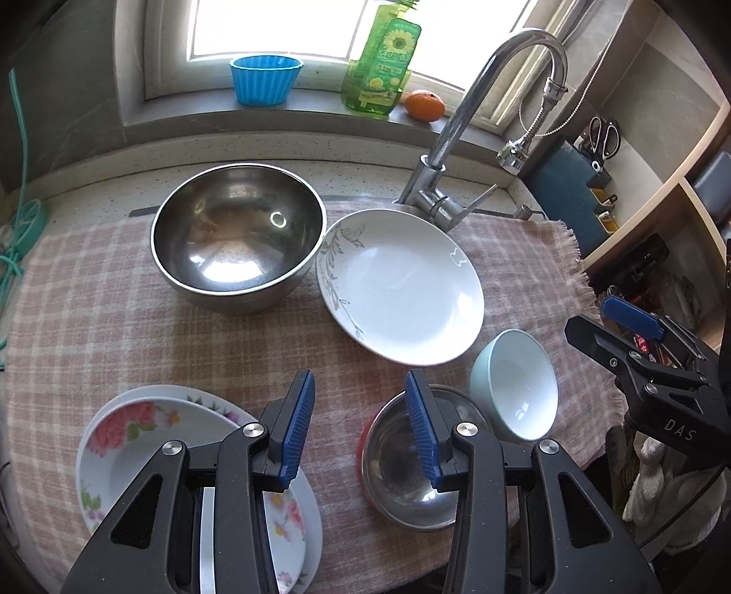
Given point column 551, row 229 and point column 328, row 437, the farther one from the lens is point column 551, row 229.
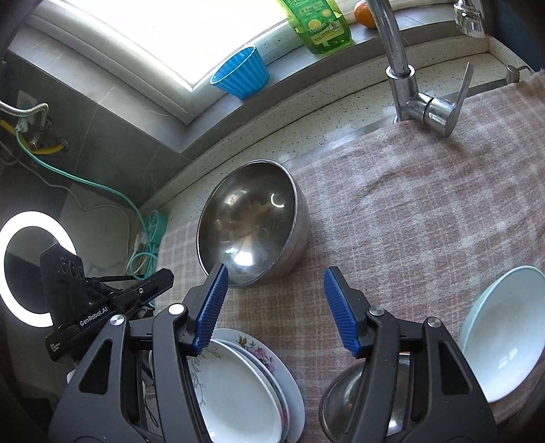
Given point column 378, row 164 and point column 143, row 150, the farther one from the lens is point column 143, row 150.
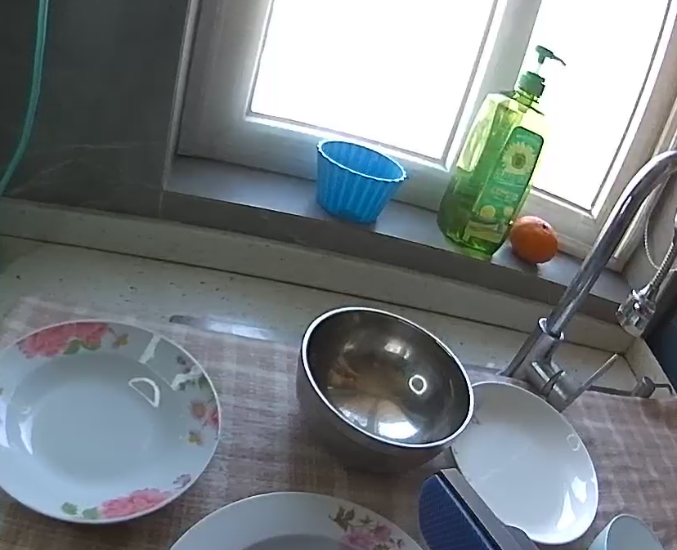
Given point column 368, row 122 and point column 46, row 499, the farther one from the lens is point column 368, row 122.
